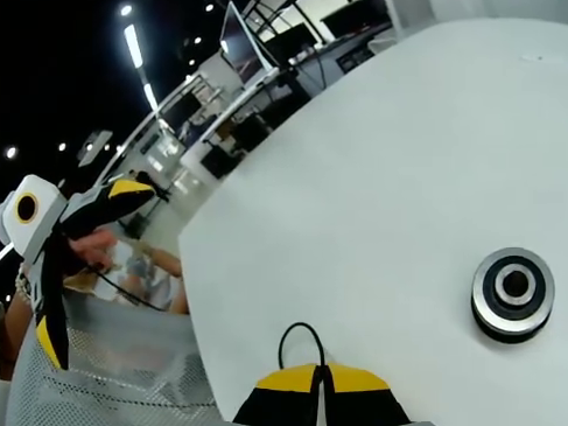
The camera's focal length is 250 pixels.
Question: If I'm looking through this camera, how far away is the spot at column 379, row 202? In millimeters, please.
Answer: ~181 mm

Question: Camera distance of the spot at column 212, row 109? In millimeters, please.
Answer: ~3976 mm

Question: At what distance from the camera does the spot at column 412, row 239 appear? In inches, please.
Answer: ~5.5 in

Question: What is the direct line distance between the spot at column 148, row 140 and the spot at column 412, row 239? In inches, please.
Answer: ~210.9 in

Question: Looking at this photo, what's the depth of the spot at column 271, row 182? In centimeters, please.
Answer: ~34.3 cm

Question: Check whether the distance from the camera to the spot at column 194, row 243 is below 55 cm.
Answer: Yes

